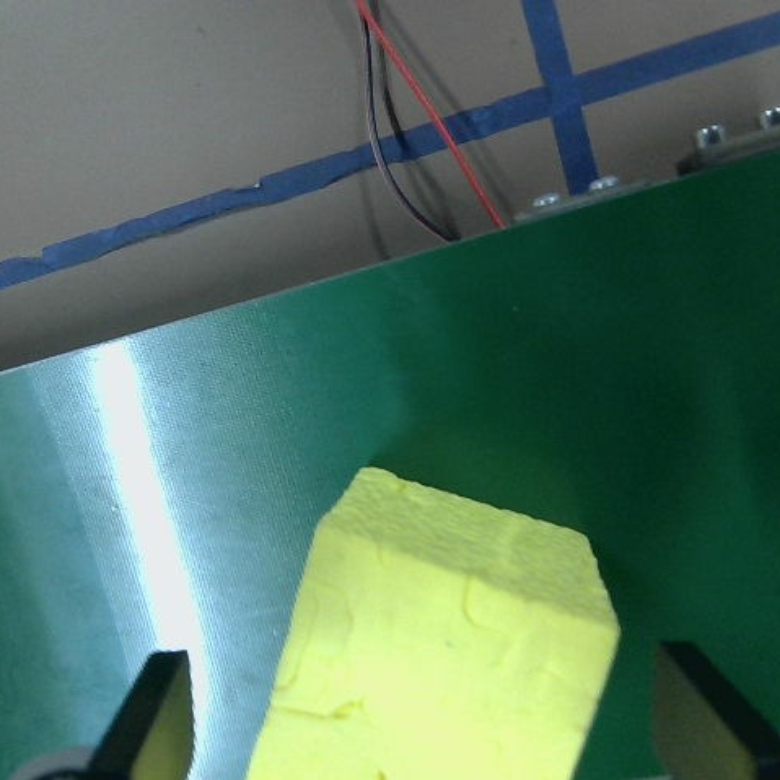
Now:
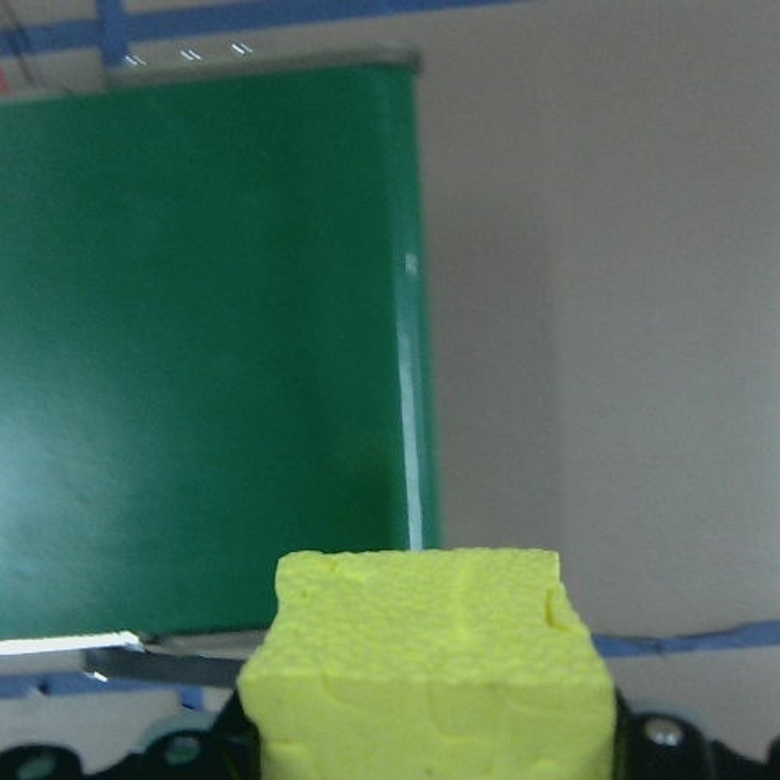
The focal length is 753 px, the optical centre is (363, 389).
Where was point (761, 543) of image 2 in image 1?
out of view
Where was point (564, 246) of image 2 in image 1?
out of view
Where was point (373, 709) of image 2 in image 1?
moved
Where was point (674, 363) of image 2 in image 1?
out of view
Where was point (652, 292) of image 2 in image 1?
out of view
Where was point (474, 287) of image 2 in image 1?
out of view
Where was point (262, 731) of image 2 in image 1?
on the gripper
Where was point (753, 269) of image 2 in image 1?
out of view
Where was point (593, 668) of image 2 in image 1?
on the gripper
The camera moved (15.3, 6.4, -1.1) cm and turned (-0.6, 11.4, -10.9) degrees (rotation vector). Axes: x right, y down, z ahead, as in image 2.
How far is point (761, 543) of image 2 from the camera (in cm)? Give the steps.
Match in image 1: out of view, so can't triangulate
Depth ~ 29.7 cm
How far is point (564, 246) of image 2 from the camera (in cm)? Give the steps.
Match in image 1: out of view, so can't triangulate
Depth ~ 28.3 cm
